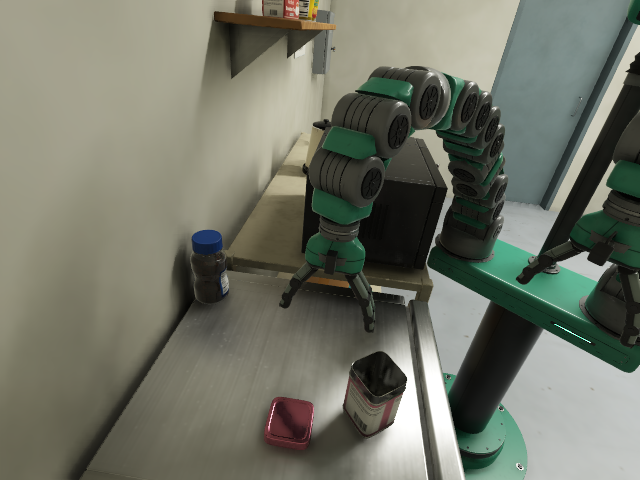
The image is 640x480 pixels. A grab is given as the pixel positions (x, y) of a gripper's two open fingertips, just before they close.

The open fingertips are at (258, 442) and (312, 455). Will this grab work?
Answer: No

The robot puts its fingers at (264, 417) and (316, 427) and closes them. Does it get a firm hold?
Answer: Yes

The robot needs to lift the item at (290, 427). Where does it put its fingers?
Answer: [[263, 420], [316, 427]]

